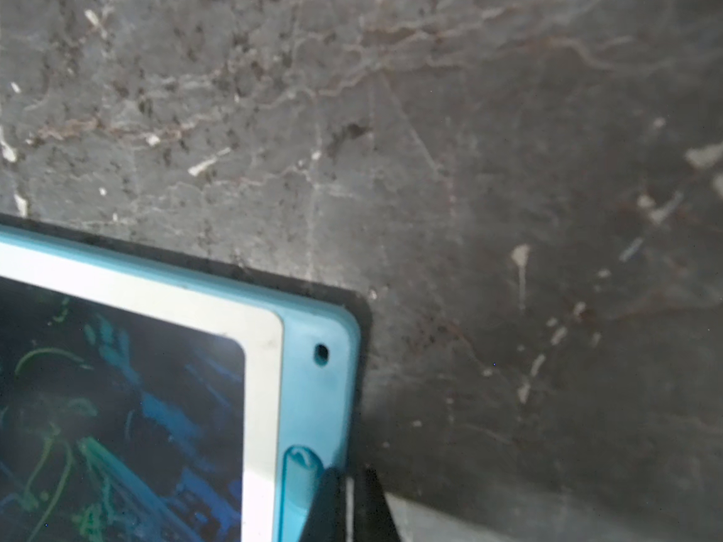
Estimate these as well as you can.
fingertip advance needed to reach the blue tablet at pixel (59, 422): 0.9 inches.
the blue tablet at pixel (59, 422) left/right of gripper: Left.
